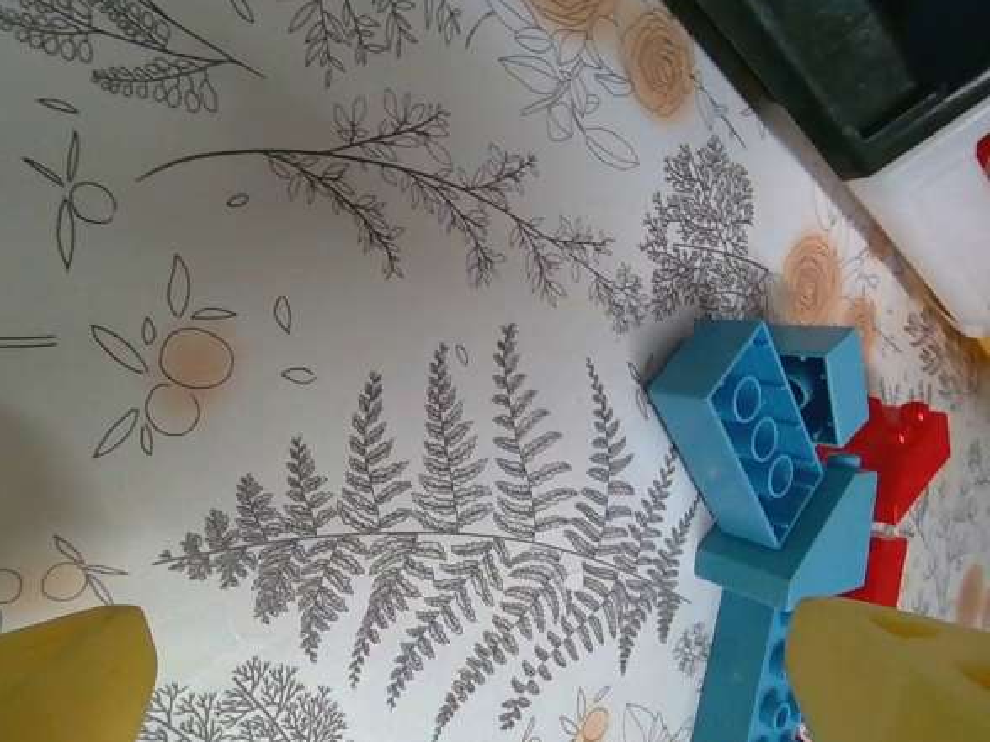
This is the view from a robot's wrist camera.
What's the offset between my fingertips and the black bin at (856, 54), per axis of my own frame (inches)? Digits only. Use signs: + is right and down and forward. +3.8, -3.0, +4.4
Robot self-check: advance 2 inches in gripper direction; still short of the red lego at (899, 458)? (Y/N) Y
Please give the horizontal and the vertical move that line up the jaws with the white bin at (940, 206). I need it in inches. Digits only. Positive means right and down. +5.7, -1.4
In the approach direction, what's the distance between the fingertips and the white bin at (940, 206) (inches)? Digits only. 5.3
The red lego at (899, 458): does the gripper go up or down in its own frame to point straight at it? down
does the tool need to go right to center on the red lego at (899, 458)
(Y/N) Y
